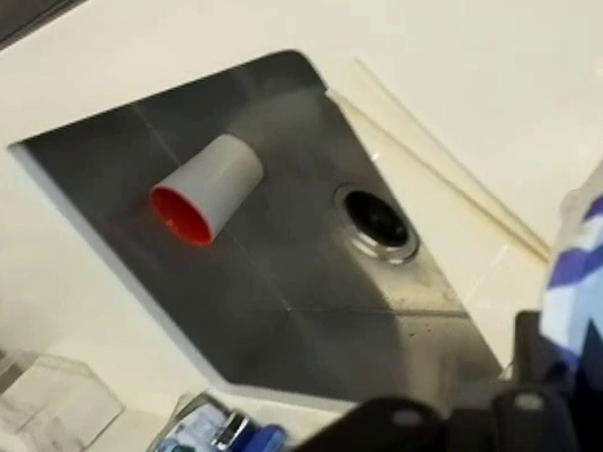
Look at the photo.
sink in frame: yes
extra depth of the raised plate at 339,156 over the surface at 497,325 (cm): no raised plate in view
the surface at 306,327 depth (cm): 117
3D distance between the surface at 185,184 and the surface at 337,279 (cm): 24
